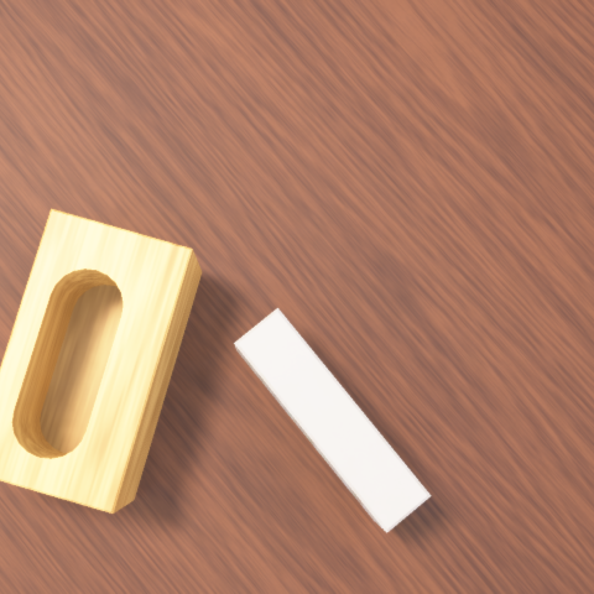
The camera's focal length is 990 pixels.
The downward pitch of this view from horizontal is 83°.
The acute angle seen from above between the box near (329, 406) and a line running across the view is 51°.
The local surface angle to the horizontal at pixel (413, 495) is 1°.
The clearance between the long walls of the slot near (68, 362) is 0.8 in.
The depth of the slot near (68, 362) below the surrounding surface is 1.3 in.
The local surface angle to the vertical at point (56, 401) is 90°.
